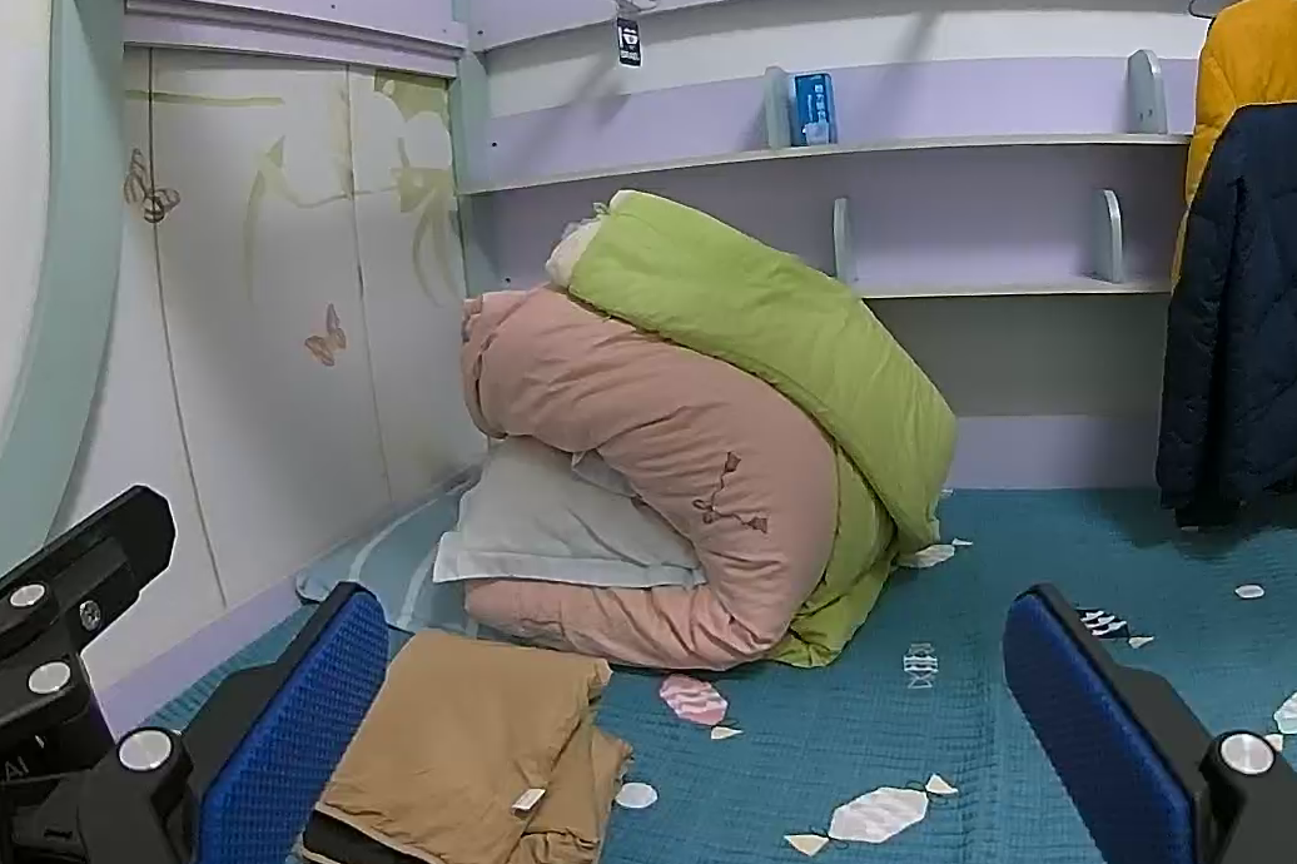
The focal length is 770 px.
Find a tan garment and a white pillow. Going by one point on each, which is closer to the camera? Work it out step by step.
Tan garment: pixel (472, 726), depth ≈ 59.7 cm
White pillow: pixel (541, 522), depth ≈ 95.3 cm
Compare the depths: 59.7 < 95.3
Closer: tan garment
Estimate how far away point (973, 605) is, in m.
0.969
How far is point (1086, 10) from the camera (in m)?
1.097
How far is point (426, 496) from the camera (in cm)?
135.9
